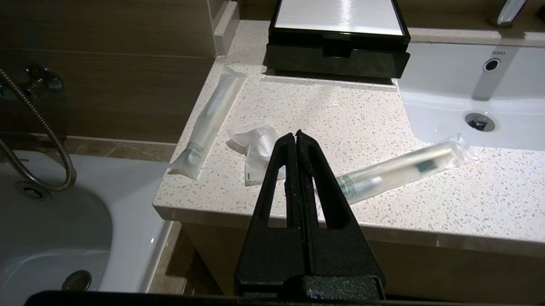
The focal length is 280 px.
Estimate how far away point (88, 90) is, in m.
0.598
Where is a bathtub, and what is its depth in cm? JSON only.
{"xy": [51, 238], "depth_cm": 81.6}
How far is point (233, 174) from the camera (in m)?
0.335
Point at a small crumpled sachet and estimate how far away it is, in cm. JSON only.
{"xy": [255, 148], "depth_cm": 33.7}
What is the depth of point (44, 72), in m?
0.563
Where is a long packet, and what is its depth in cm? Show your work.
Location: (208, 121)
Edges: (197, 117), (219, 128)
Apparent size = √((219 − 197)² + (128 − 117)²) = 25 px
Physical size ≈ 3.3 cm
Depth = focal length × physical size ÷ apparent size = 280 × 3.3 ÷ 25 = 37.0 cm
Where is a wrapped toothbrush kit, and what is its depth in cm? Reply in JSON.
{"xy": [400, 170], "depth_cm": 32.6}
